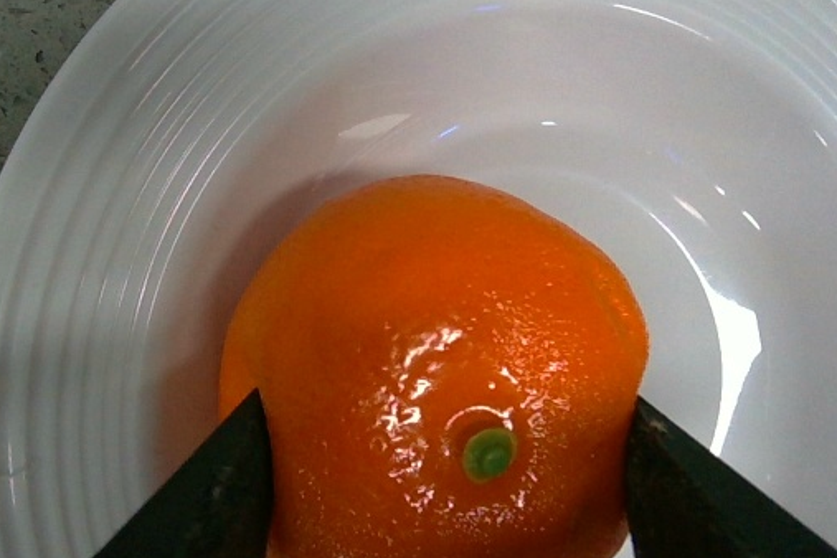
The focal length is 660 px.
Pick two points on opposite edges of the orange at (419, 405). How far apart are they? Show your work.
True size ~ 6.0 cm
Opposite edges: (219, 382), (626, 429)
Size in pixels = sqrt((626 - 219)**2 + (429 - 382)**2) = 410 px
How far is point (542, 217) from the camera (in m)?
0.10
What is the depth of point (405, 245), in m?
0.09
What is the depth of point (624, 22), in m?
0.13
